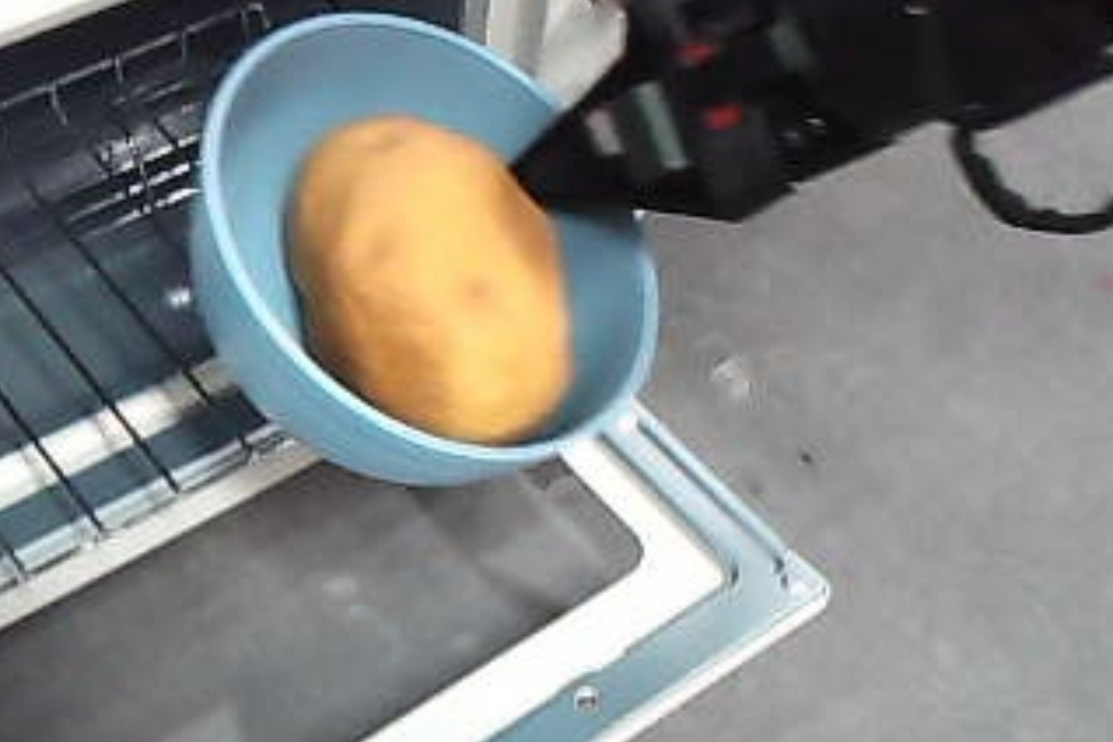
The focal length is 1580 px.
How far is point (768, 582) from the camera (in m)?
0.508
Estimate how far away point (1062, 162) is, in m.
0.651
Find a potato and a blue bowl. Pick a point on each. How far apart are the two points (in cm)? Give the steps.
Potato: at (428, 264), depth ≈ 40.9 cm
Blue bowl: at (327, 71), depth ≈ 41.7 cm
Offset in the image plane ≈ 5.8 cm
Depth offset = 41.7 − 40.9 = 0.8 cm
Straight-line distance = √(offset in the image plane² + depth offset²) = √(5.8² + 0.8²) = 5.9 cm
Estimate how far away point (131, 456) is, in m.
0.484
